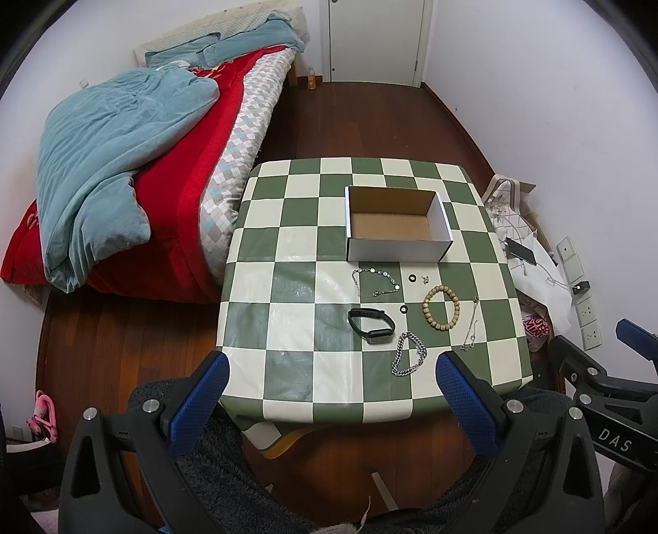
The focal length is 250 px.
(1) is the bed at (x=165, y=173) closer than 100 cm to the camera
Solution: Yes
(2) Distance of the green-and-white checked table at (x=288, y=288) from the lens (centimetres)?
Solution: Estimated at 41.7 cm.
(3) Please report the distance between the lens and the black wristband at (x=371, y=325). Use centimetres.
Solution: It's roughly 38.7 cm from the lens.
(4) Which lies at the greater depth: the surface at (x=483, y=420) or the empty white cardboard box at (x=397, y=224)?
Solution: The empty white cardboard box at (x=397, y=224) is more distant.
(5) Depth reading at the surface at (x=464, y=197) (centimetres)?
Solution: 51.4 cm from the camera.
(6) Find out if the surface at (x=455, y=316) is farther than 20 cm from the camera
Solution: Yes
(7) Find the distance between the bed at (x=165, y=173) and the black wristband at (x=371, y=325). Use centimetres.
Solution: Just about 60.2 cm.
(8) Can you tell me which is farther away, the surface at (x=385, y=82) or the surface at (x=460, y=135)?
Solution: The more distant is the surface at (x=385, y=82).
